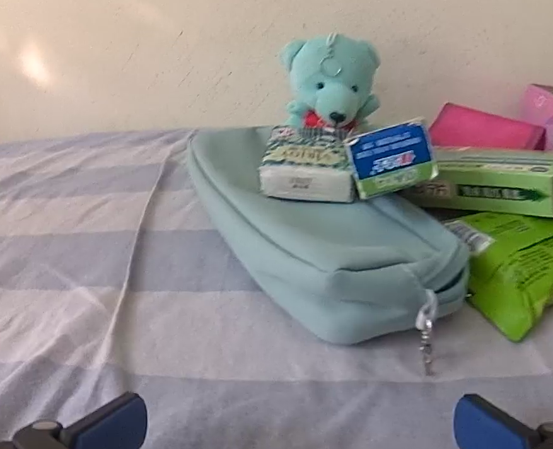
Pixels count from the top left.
Out of the green snack packet at column 544, row 267 and the green box at column 494, row 188, closest to the camera is the green snack packet.
The camera depth at the teal pouch at column 342, row 261 is 7in.
For the tissue pack at column 308, row 173 versus the small blue-green box at column 393, row 157, closer to the camera is the small blue-green box.
Judging by eye, the magenta packet at column 487, row 128 is 14in from the camera.
In camera coordinates, the teal teddy bear at column 330, row 81 has a depth of 15in.
The point at column 190, row 90 is at a depth of 19in.
